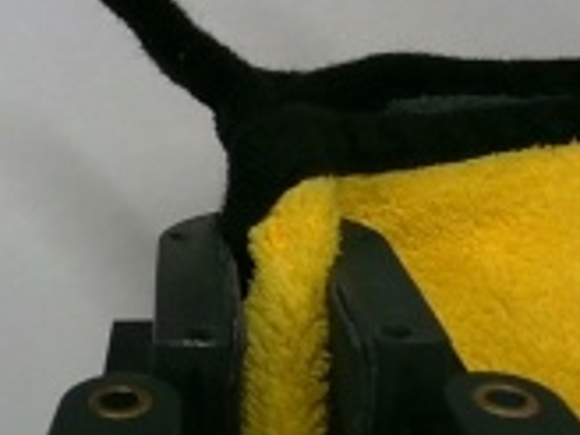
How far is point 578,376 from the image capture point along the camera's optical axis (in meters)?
0.126

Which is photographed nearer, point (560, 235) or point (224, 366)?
point (224, 366)

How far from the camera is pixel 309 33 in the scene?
18.8cm

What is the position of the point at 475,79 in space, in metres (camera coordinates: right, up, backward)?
(0.038, 0.029, -0.166)

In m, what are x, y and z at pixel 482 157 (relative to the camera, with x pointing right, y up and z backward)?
(0.036, 0.011, -0.154)

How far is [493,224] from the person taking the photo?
0.147m

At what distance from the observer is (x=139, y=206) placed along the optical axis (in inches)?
6.50

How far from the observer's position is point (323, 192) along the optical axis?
0.106 meters

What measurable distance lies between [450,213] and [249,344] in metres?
0.070

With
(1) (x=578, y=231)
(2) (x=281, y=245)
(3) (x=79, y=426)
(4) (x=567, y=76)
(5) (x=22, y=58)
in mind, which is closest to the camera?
(3) (x=79, y=426)

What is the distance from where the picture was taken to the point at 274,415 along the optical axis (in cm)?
8.7

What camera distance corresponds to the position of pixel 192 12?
7.63 inches

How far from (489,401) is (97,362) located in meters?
0.095

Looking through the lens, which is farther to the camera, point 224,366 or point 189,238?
point 189,238

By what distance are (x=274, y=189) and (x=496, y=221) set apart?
57 mm

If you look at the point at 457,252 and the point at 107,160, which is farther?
the point at 107,160

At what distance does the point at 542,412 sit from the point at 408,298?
19mm

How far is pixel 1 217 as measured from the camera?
0.165 metres

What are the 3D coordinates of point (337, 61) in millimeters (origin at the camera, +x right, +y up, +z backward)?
(11, 36, -183)

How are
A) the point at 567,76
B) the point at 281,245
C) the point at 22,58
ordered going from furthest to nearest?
the point at 22,58 > the point at 567,76 > the point at 281,245

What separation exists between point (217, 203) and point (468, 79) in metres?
0.058

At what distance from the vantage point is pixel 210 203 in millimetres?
165

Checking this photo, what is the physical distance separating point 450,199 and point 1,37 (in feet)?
0.398
